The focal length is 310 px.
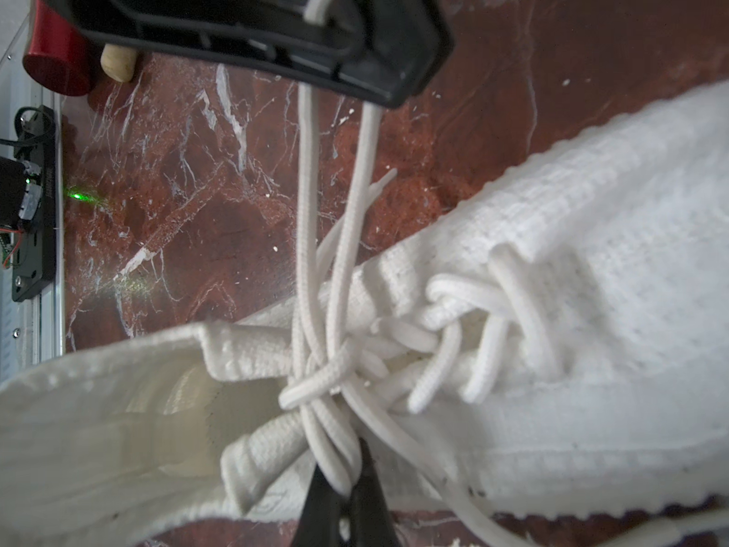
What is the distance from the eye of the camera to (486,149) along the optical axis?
0.13 metres

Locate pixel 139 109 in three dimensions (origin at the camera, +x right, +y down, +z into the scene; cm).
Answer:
(-19.1, -13.0, 24.6)

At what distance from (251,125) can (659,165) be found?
0.614 ft

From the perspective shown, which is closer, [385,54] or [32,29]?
[385,54]

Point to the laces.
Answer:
(392, 441)

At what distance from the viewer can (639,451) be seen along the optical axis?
0.245 feet

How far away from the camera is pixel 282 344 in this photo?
0.08m

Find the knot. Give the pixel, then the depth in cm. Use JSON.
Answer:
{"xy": [316, 379], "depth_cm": 6.6}

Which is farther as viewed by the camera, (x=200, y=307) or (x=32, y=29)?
(x=32, y=29)

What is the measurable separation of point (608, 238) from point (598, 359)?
0.03 meters

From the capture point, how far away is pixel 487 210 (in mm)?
87

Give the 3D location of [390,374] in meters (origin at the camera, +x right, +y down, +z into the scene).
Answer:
(0.006, 0.023, 0.077)

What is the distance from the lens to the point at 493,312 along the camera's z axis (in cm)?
7.4

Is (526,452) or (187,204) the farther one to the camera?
(187,204)

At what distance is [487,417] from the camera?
84 millimetres

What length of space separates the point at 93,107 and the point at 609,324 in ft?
1.38

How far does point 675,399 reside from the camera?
0.07m

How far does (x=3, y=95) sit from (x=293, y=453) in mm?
675

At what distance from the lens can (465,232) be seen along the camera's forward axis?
86 mm
